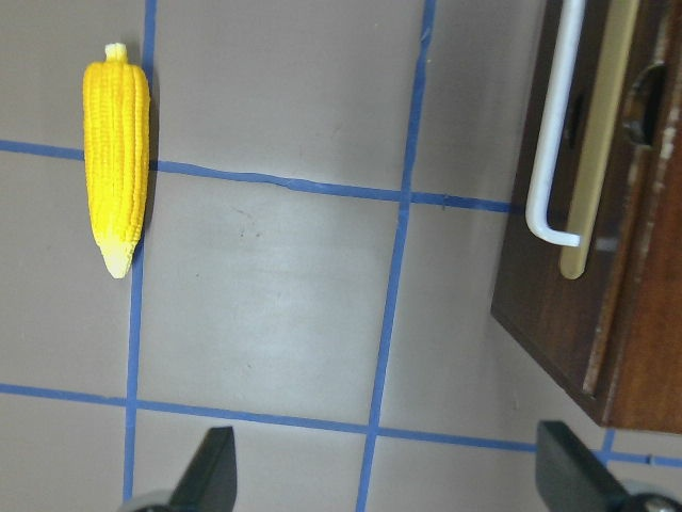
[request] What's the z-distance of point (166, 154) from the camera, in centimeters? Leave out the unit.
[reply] 45.3
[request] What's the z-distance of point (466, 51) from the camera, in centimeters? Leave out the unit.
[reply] 43.9
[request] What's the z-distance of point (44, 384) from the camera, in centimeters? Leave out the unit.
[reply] 49.1
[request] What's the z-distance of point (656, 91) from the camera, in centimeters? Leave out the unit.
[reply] 24.7
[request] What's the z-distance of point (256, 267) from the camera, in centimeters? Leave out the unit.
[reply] 47.2
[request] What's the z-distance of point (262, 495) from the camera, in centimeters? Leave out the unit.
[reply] 51.4
